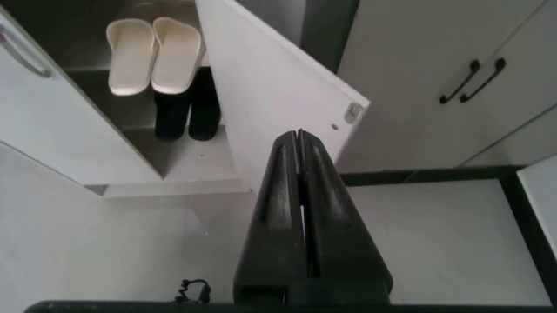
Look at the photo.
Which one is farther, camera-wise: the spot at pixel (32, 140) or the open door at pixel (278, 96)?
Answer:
spot at pixel (32, 140)
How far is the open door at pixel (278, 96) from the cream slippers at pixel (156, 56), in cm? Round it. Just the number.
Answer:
32
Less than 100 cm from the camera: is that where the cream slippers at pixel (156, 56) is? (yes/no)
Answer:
Yes.
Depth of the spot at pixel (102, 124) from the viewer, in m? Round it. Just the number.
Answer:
0.64
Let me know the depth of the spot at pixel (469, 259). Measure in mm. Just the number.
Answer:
1065
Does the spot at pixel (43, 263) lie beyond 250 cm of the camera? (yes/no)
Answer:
No.
